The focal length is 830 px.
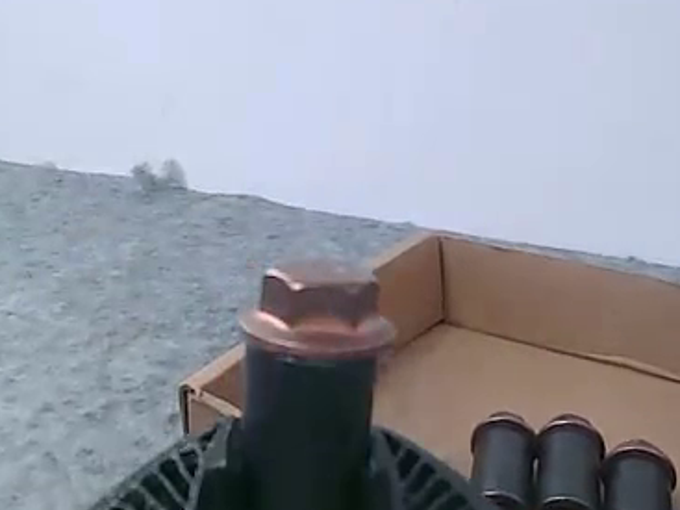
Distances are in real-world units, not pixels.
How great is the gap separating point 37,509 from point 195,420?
0.058 m

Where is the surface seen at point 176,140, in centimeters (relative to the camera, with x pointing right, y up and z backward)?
(-10.1, 7.1, -52.3)

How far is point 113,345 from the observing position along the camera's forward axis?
13.20 inches

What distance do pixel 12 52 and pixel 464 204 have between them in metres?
0.321

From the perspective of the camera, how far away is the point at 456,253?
1.090 ft

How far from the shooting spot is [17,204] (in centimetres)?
50.5

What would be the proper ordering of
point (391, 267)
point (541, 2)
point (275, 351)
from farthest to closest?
point (541, 2) > point (391, 267) > point (275, 351)

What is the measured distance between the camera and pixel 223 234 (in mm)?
455

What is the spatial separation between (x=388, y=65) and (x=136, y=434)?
0.249 m

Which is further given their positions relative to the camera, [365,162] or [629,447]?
[365,162]

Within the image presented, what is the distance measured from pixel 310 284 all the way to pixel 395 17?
352 mm

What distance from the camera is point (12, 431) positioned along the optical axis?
0.278 m

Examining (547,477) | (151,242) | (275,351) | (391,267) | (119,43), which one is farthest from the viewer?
(119,43)

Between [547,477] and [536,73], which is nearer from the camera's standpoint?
[547,477]

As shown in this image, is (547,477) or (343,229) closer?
(547,477)

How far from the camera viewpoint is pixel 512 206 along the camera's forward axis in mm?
439

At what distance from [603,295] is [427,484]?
0.218m

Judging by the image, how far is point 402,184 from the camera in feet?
1.517

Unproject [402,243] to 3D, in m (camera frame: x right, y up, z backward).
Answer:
(0.024, 0.004, -0.320)

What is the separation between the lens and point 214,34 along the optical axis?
48.5 cm

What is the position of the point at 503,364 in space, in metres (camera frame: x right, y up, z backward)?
(0.062, -0.041, -0.313)

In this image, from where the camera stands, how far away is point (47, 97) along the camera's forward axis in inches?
21.98

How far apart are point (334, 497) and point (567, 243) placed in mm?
344
